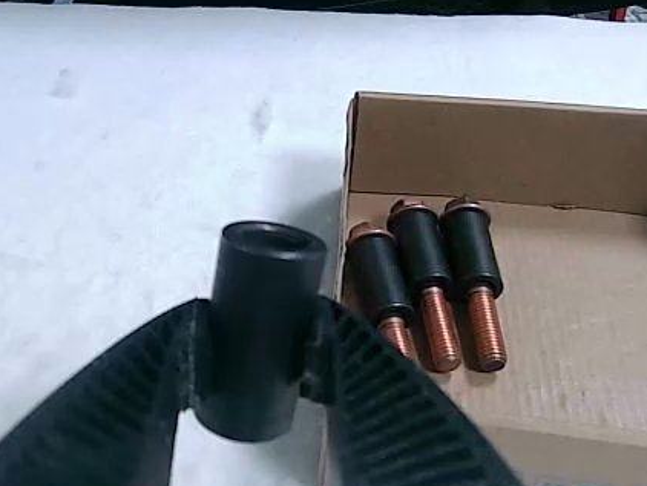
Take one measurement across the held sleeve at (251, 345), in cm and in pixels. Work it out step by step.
Actual span ~ 4.2 cm
Edge pixels: (227, 437), (283, 225)
Apparent span = sqrt((283 - 227)**2 + (437 - 225)**2) = 219 px
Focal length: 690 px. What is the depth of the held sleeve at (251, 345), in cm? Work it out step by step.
Depth = focal length * actual span / apparent span = 690 * 4.2 / 219 = 13.2 cm
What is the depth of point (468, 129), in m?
0.277
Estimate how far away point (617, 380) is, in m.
0.235
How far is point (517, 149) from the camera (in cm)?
28.1
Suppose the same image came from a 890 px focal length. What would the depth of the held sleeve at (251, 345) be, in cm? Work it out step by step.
Depth = focal length * actual span / apparent span = 890 * 4.2 / 219 = 17.1 cm
